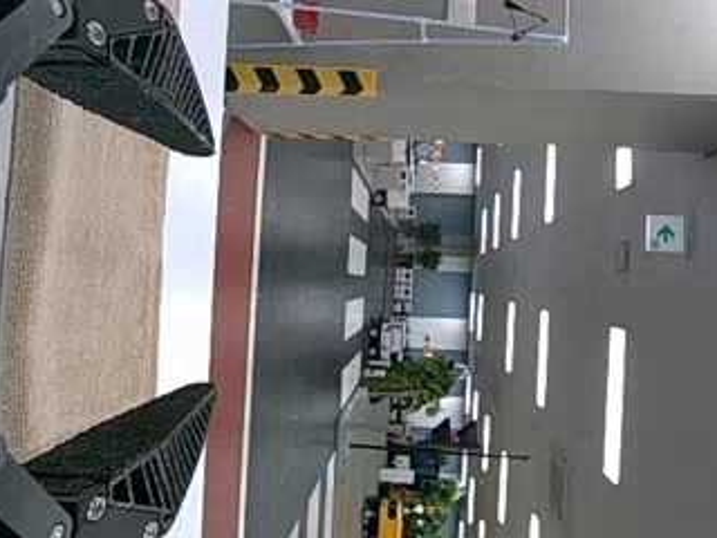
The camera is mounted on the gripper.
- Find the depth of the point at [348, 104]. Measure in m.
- Looks like 2.375 metres.
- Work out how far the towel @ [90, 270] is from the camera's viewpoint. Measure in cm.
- Roughly 37.6 centimetres.
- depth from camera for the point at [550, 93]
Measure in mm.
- The depth is 2071 millimetres.
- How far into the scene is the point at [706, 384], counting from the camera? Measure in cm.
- Estimated at 259.9 centimetres.
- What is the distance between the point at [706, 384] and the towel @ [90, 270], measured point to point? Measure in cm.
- Around 319.2 centimetres.
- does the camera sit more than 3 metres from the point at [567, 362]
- Yes
